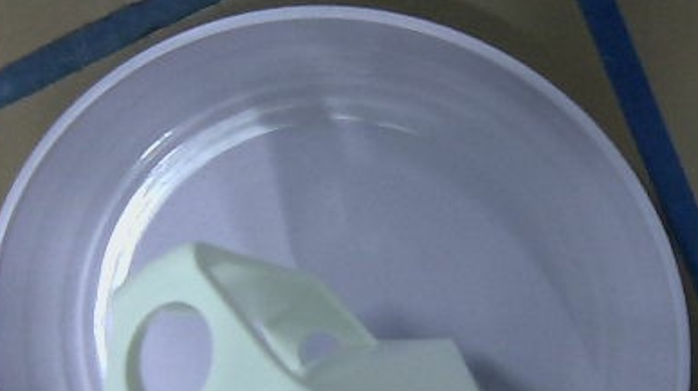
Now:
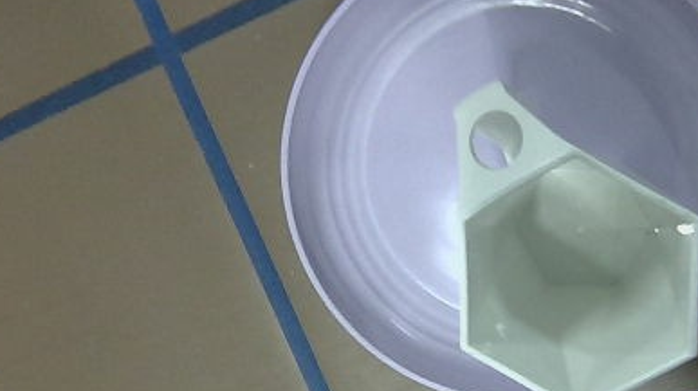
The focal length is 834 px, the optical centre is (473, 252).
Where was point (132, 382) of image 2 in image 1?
out of view
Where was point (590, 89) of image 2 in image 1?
[440, 231]
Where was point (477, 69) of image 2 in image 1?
[272, 212]
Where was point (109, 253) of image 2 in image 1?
out of view
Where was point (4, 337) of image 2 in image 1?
out of view
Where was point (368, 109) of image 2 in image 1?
[117, 271]
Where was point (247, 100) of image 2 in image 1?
out of view
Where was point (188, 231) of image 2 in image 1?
out of view
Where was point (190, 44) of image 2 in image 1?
out of view
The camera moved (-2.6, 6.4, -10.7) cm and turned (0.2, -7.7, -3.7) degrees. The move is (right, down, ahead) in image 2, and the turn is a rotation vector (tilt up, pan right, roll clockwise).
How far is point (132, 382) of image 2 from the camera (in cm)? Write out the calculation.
Same point in image 1: out of view, so can't triangulate
Depth: about 42.1 cm
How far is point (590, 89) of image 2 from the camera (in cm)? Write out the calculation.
Same point in image 1: (440, 231)
Lens distortion: small
Without the rotation = (440, 231) rotated by (-0.2, 7.7, 3.7) degrees = (554, 235)
Parallax in y = 235 - 89 = 146 px
Pixels from centre = 235 - 252 = -17 px
Depth = (focal length * move down - pixels from centre * move ahead) / parallax = (834 * 6.4 - (-17) * (-10.7)) / 146 = (5337.6 - 181.9) / 146 = 5155.7 / 146 = 35.3 cm
